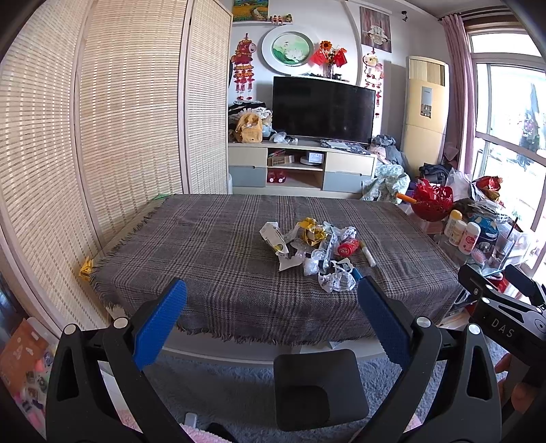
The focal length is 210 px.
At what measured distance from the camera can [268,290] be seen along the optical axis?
38.8cm

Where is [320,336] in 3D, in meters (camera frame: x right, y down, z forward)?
(0.108, 0.266, 0.418)

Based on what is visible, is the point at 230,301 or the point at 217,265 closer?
the point at 230,301

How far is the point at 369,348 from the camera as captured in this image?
563 mm

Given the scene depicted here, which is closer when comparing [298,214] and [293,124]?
[298,214]

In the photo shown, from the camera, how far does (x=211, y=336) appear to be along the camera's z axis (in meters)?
0.42

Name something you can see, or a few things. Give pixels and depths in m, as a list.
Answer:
- TV stand [300,167]: 1.806 m
- red can [348,246]: 0.450 m
- bamboo screen [102,136]: 0.522 m
- white tube [369,256]: 0.475 m
- plaid-covered table [218,252]: 0.488 m
- gold foil wrapper [311,230]: 0.473 m

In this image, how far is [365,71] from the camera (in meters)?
1.73

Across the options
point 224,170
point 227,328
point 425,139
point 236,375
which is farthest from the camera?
point 425,139

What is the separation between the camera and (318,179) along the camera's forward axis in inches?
73.96

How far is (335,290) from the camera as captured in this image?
387 mm

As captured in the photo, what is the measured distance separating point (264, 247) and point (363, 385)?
56.7 cm

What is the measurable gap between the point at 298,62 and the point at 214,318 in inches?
91.42

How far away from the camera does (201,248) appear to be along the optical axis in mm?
497

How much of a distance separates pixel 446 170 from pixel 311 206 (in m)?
1.73

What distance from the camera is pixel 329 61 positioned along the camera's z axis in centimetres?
167.7

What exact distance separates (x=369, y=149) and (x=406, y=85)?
87.8cm

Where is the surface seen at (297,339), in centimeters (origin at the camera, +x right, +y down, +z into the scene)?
(5.4, 27.1, 41.8)
